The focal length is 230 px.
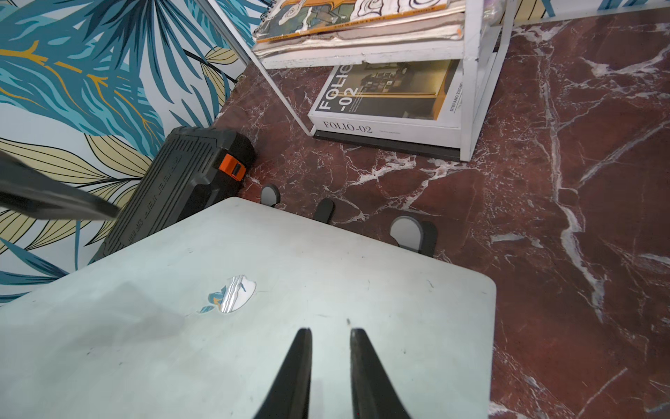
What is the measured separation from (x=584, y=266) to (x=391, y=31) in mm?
298

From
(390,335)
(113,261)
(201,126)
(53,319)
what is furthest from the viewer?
(201,126)

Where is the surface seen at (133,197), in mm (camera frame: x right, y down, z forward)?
(-481, -20, 577)

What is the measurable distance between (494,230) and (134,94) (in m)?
0.817

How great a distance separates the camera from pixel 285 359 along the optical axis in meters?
0.077

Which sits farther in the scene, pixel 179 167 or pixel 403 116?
pixel 179 167

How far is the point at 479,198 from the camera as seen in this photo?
31.5cm

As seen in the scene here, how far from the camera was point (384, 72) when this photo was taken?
410 mm

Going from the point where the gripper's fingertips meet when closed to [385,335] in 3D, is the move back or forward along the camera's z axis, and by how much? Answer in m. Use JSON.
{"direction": "forward", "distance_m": 0.037}

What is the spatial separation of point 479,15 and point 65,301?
38.8cm

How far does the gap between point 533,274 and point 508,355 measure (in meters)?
0.086

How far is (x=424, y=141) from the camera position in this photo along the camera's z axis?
35.8cm

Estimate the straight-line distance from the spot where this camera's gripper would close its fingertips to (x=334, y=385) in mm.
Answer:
32

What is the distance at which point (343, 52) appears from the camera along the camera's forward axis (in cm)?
26.4

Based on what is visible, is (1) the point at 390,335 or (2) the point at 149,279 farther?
(2) the point at 149,279

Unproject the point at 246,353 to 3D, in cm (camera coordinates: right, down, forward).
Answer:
(-4.7, 7.8, 13.3)

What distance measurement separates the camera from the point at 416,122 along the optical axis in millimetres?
338

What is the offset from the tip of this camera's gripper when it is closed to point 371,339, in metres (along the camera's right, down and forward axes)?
(0.023, 0.018, 0.035)

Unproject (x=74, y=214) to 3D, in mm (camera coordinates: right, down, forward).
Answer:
(-128, 4, 118)

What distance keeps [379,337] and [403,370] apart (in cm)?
2.0

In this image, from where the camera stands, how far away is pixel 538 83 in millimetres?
339

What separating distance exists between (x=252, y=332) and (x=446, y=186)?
30.7 cm

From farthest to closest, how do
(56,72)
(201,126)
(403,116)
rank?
1. (201,126)
2. (56,72)
3. (403,116)

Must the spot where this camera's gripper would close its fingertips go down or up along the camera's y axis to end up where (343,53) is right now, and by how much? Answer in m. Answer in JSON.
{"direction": "up", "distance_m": 0.211}

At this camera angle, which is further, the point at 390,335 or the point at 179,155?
the point at 179,155

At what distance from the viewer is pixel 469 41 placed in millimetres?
192

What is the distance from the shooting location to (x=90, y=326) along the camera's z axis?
0.544 ft
